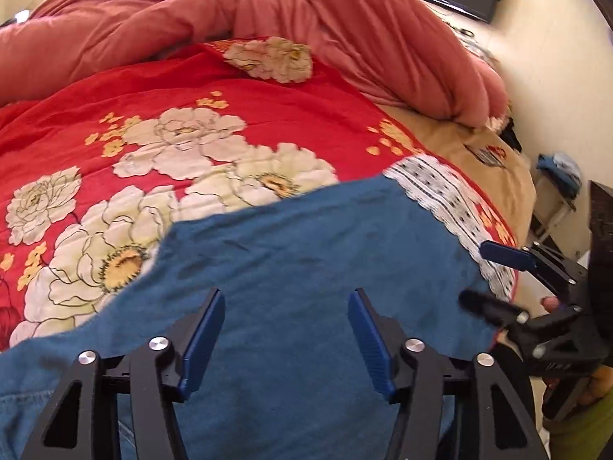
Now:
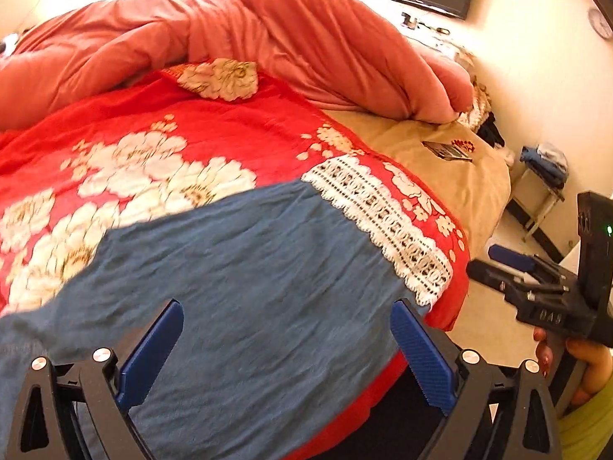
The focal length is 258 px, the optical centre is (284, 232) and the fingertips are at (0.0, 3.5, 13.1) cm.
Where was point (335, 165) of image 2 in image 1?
[416, 163]
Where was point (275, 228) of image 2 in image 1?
[380, 230]
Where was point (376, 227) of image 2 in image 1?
[461, 230]
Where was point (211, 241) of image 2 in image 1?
[319, 244]
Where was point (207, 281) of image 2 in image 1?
[329, 294]
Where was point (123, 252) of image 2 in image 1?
[201, 256]
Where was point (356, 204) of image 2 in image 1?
[442, 206]
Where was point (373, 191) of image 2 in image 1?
[456, 192]
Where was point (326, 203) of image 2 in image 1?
[415, 204]
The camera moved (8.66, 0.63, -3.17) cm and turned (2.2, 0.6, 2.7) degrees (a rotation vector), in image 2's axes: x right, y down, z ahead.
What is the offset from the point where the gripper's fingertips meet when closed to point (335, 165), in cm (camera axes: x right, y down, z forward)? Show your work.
Same point in image 1: (416, 163)
Lens distortion: too large to triangulate
Depth by eye ~ 29.9 cm
Right of the camera ~ 6.2 cm
Down from the camera ~ -8.1 cm
From the fingertips = (right, down, depth) - fingertips = (6.2, -8.1, 29.9) - (0.0, 3.5, 13.1) = (6.2, -11.6, 16.8) cm
Between the fingers? no
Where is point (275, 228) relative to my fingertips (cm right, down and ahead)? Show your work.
Same point in image 1: (380, 230)
Lens distortion: small
Corrected for the turn = (380, 230) rotated by (-2.2, -0.6, -2.7) degrees = (377, 235)
Disparity in x = 377 - 275 = 102 px
Pixels from centre = 377 - 284 = 93 px
Depth = (focal length * move right - pixels from centre * move ahead) / disparity = (258 * 8.66 - 93 * (-3.17)) / 102 = (2234.28 - (-294.81)) / 102 = 2529.09 / 102 = 24.8 cm
Right of the camera = (x - centre x) * depth / focal length = (275 - 284) * 24.8 / 258 = -0.9 cm
Down from the camera = (y - centre y) * depth / focal length = (228 - 232) * 24.8 / 258 = -0.4 cm
From the fingertips = (right, down, depth) - fingertips = (-0.9, -0.4, 24.8) - (0.0, 3.5, 13.1) = (-0.9, -3.9, 11.7) cm
Between the fingers? no
